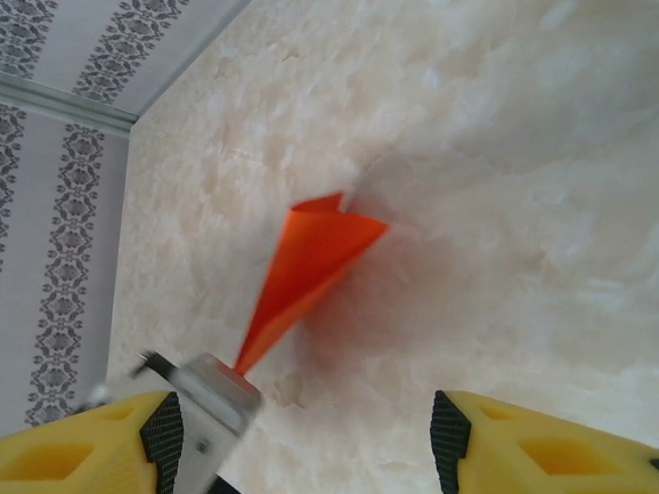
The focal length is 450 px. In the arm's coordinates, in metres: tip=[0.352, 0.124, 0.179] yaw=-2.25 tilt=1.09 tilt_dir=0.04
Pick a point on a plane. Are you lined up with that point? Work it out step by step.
Plane: pixel (310, 264)
Spot straight below the gripper: (610, 388)
Offset right in the picture ≈ -0.145 m
Offset up in the picture ≈ 0.076 m
Picture right, in the arm's axes = (cos(yaw), sin(yaw)) = (cos(-2.25), sin(-2.25)) = (-0.628, -0.778)
Picture up, in the arm's axes = (-sin(yaw), cos(yaw)) = (0.778, -0.628)
Move = offset right × picture right + offset up × picture up = -0.145 × (-0.628, -0.778) + 0.076 × (0.778, -0.628) = (0.150, 0.065) m
New position = tip + move = (0.352, 0.124) + (0.150, 0.065) = (0.502, 0.189) m
Distance to move = √(0.150² + 0.065²) = 0.163 m
Lined up (within 0.02 m)? 0.163 ≥ 0.02, so no
